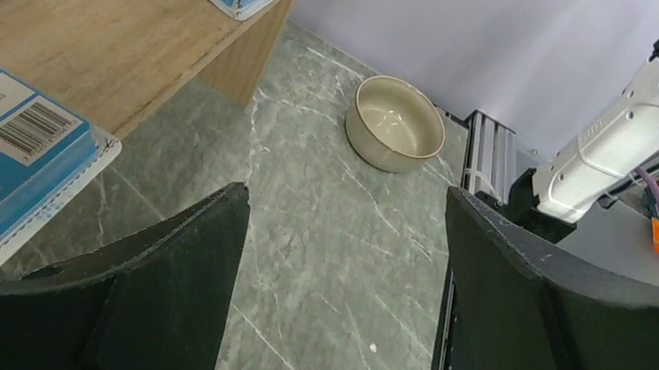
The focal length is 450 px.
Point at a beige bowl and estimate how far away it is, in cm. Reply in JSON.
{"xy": [394, 122], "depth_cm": 69.0}
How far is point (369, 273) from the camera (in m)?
0.527
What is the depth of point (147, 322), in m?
0.081
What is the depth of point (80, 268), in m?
0.078
